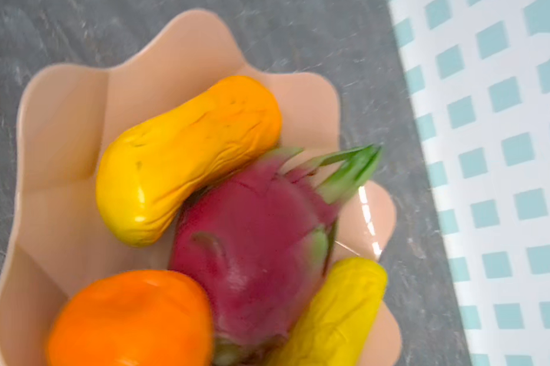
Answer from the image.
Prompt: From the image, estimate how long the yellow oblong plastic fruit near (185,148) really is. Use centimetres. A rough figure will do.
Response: About 11cm

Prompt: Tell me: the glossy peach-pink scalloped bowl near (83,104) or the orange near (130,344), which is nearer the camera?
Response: The orange

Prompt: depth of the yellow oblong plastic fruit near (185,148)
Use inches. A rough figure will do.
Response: About 8in

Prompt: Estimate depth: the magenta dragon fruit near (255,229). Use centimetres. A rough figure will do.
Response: About 20cm

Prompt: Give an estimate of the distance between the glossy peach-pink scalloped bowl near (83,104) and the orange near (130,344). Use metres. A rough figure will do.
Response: About 0.11m

